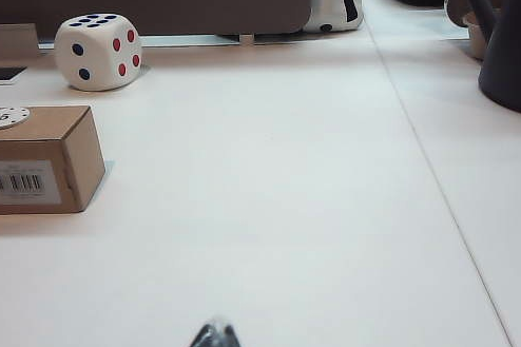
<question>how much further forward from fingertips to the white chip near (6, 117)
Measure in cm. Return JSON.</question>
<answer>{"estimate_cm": 27.9}</answer>
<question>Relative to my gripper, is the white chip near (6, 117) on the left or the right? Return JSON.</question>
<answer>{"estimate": "left"}</answer>
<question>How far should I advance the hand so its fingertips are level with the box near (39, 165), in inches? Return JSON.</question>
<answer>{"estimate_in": 9.5}</answer>
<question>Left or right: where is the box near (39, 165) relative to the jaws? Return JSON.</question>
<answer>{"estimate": "left"}</answer>
